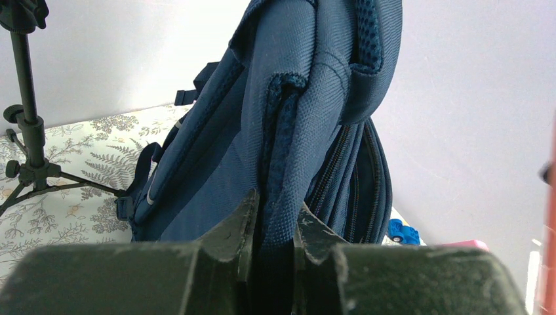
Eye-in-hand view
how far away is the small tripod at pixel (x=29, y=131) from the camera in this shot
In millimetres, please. 302 mm.
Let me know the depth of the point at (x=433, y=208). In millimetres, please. 809 mm.
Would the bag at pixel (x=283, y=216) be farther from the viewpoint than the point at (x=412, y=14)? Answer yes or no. No.
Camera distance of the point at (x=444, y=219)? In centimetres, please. 80.3 cm.
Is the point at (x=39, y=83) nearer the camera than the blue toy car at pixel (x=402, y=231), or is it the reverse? The point at (x=39, y=83).
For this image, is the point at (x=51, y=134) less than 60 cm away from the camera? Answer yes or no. Yes.
